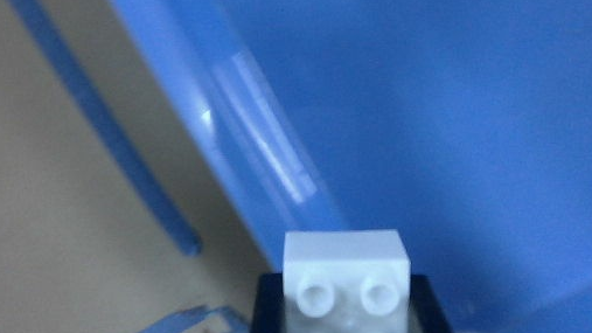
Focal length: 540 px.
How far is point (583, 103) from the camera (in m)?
0.218
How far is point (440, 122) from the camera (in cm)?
22.1
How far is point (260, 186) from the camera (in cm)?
19.5
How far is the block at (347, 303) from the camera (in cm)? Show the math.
Actual size ≈ 3.2 cm
Edges: (285, 303), (408, 303)
Size in pixels = 408 - 285 = 123 px
Depth = focal length * actual size / size in pixels = 540 * 3.2 / 123 = 14.0 cm
